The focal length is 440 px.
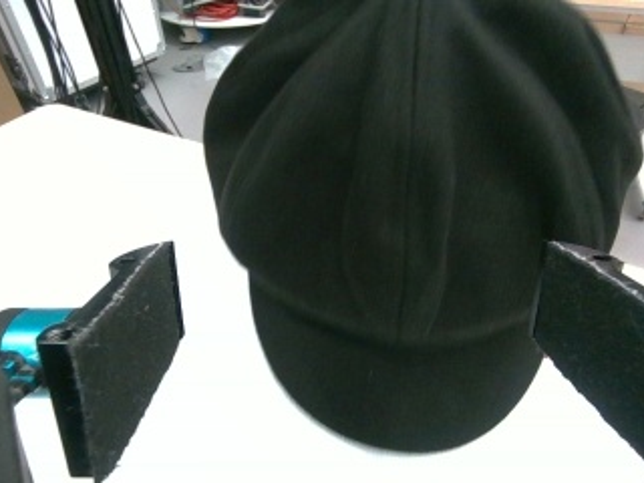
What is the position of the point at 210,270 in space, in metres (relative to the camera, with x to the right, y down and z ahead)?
(-0.103, 0.027, 0.401)

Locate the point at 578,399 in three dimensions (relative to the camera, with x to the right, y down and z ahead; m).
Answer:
(0.179, 0.111, 0.310)

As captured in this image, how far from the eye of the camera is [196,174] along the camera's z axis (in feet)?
1.69

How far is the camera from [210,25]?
95.78 inches

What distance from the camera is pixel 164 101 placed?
2035 millimetres

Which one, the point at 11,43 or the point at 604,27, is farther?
the point at 11,43

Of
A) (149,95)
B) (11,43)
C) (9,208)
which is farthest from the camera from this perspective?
(149,95)

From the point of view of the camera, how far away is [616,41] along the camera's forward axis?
4.758 feet

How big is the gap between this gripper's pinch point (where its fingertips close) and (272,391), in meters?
0.23

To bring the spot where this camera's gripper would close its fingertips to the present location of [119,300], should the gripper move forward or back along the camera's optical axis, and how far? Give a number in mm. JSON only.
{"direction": "back", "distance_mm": 41}

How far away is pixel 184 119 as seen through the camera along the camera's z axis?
1.91 metres

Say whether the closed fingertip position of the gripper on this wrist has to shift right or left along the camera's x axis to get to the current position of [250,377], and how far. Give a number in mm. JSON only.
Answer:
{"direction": "left", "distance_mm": 59}

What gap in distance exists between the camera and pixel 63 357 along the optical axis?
5.9 cm

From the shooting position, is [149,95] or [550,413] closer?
[550,413]

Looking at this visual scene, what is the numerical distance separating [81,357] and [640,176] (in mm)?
1798

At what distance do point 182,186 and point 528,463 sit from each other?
1.370 ft

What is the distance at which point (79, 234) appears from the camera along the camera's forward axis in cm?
43.8

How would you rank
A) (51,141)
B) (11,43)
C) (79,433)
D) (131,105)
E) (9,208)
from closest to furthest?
(79,433) < (9,208) < (51,141) < (131,105) < (11,43)

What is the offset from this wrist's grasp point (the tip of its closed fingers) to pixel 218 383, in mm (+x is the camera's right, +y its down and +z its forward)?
(-82, 98, 205)

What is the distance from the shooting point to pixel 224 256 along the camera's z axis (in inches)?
16.28

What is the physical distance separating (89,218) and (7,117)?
1635mm

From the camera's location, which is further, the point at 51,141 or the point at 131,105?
the point at 131,105

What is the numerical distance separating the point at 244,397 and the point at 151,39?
2266 millimetres

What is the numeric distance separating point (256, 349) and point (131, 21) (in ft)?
7.19

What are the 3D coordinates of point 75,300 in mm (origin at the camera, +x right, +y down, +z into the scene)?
(-216, 52, 374)

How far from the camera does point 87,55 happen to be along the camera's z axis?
1.76m

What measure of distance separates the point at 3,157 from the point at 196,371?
0.44m
